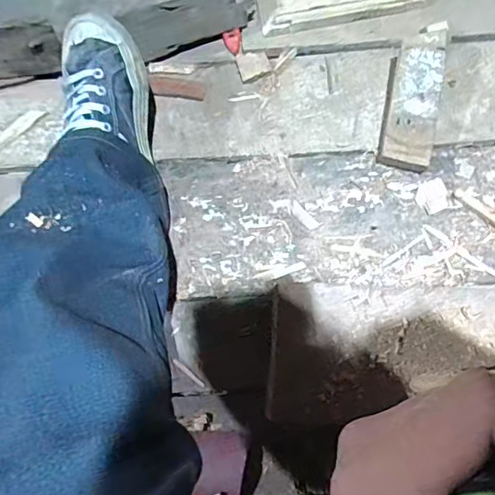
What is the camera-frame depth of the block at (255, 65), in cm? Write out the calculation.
Edge pixels: (239, 74), (271, 63)
True span parallel to the image plane ≈ 4.5 cm
Span in the image = √((271 − 239)² + (74 − 63)²) = 34 px
Focal length ≈ 480 px
Depth = focal length × true span / span in the image = 480 × 4.5 / 34 = 63.5 cm
